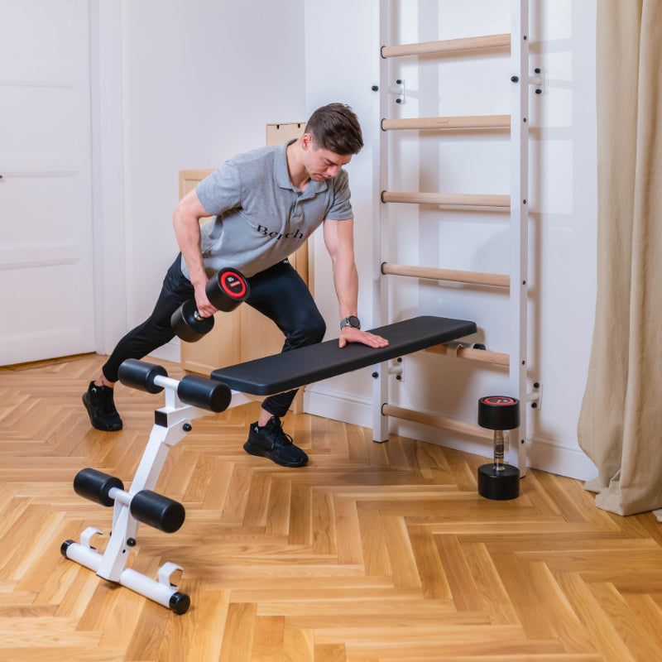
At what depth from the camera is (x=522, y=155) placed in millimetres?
2572

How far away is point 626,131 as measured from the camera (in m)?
2.38

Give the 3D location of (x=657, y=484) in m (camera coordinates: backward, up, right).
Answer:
(-2.46, -0.44, 0.94)

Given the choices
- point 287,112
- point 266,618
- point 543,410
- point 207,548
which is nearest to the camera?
point 266,618

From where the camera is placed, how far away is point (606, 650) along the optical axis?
1776 mm

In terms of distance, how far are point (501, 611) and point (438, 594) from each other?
0.15m

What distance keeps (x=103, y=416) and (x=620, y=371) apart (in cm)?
188

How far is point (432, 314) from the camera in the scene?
10.1 ft

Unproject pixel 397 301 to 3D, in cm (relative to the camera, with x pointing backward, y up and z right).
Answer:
(-316, 11, 24)

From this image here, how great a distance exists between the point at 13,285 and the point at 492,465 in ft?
8.58

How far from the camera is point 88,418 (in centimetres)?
341

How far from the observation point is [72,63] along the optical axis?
166 inches

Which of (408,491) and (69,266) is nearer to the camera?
(408,491)

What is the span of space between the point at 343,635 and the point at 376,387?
1327 millimetres

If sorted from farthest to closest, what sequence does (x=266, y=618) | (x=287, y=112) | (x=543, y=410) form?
(x=287, y=112) > (x=543, y=410) > (x=266, y=618)

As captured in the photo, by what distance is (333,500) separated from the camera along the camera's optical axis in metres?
2.60

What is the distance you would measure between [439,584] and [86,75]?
3.26 metres

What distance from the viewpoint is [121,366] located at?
219 cm

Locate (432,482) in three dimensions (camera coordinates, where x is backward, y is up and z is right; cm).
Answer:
(-274, -48, 32)

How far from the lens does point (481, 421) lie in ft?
8.57

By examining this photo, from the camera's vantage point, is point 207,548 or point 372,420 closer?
point 207,548

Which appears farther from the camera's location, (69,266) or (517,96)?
(69,266)

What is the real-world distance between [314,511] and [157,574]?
56 centimetres
